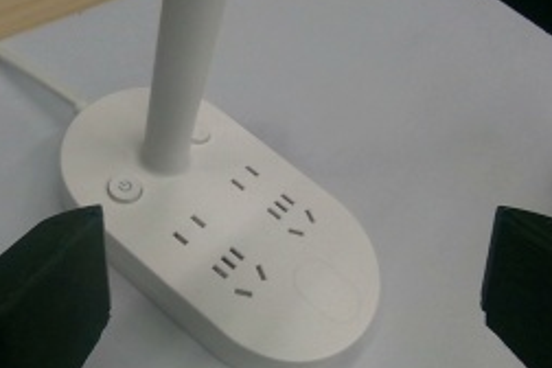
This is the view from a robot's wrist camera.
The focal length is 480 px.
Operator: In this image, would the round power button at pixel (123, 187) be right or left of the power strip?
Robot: Left
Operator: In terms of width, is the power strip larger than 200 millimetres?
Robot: Nope
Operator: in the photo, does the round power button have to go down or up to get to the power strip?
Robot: Down
